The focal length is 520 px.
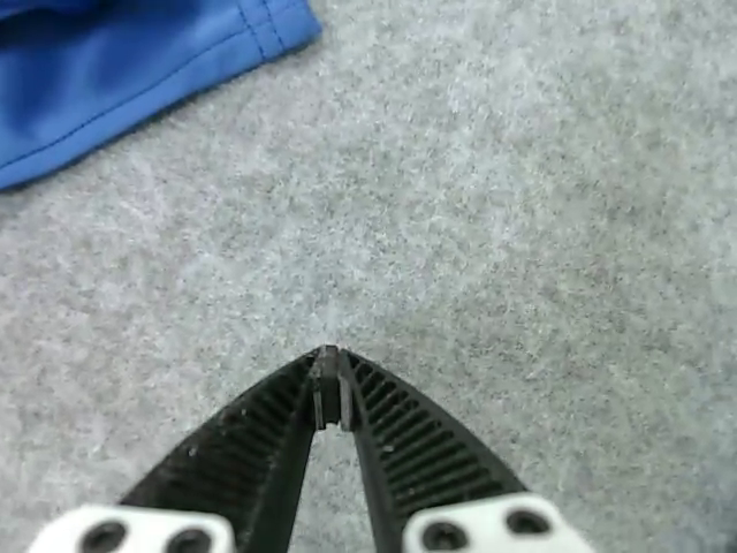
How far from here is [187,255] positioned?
15.1 centimetres

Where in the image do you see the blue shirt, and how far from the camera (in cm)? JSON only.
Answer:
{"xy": [127, 59], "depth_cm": 14.5}

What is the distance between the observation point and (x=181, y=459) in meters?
0.09

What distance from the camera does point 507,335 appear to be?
0.504ft

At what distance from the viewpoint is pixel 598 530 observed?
0.505 feet

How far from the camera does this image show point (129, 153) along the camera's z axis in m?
0.15

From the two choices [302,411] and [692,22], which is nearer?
[302,411]

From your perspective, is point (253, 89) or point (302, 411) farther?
point (253, 89)

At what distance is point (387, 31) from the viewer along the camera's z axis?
154 mm

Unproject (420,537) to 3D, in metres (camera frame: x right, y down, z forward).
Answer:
(0.009, 0.036, 0.072)

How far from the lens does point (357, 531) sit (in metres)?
0.15

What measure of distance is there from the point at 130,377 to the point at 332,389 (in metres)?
0.07

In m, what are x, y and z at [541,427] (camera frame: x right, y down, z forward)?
(0.054, 0.046, 0.154)

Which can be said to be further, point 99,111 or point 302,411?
point 99,111

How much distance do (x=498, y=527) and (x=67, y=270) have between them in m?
0.13

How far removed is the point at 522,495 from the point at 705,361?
0.11m

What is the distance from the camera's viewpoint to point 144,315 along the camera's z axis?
0.15 meters

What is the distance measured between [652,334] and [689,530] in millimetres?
59
